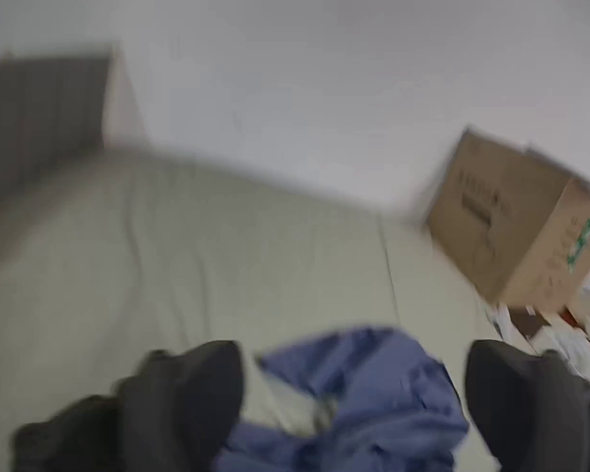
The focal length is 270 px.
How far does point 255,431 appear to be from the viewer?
29.8 cm

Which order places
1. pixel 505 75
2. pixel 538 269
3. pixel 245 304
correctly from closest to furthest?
pixel 245 304
pixel 538 269
pixel 505 75

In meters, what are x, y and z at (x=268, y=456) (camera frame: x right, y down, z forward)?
(-0.048, 0.271, 0.268)

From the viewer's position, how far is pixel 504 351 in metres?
0.069

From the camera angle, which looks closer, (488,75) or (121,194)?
(121,194)

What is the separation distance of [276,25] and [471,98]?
87.5 cm

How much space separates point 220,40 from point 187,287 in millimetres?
880

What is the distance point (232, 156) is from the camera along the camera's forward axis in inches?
41.59

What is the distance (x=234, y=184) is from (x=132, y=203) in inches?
15.66

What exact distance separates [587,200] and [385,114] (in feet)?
2.710

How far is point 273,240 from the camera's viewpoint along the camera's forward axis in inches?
28.64

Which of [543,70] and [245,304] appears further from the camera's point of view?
[543,70]

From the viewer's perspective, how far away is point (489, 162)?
82.9 centimetres

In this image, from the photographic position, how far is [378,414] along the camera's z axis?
33.0 centimetres

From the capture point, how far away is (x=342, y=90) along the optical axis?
36.59 inches

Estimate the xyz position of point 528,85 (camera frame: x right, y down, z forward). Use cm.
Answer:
(108.9, -74.8, 82.7)

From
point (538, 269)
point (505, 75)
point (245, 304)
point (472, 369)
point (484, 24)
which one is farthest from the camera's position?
point (505, 75)

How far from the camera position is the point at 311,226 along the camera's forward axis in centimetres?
86.0

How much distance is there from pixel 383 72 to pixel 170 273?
3.225 feet

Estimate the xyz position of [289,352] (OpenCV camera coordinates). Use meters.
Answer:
(-0.015, 0.194, 0.429)

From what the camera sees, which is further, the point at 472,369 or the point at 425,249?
the point at 425,249

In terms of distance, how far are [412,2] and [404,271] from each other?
3.382ft

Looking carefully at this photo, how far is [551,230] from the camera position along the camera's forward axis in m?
0.550
